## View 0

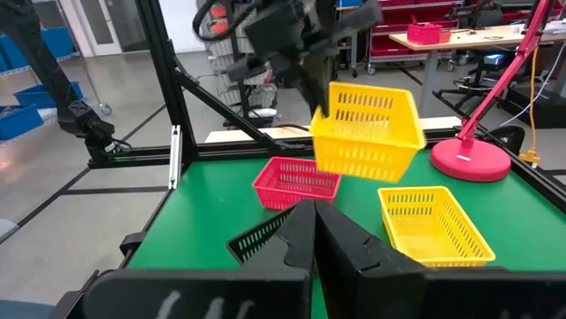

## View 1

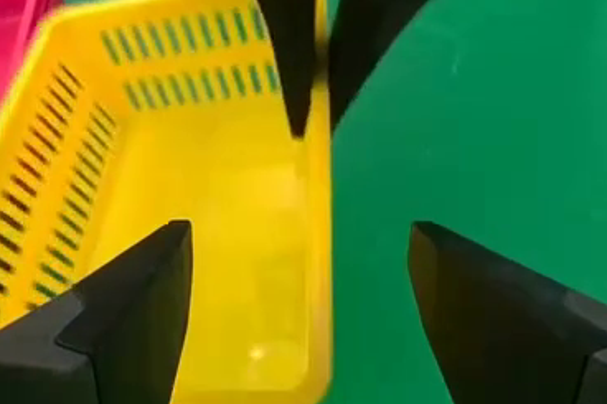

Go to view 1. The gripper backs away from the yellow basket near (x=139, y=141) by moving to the right.
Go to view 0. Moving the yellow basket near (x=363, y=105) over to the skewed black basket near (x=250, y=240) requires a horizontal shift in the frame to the left.
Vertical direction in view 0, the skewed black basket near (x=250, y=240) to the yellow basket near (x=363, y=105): up.
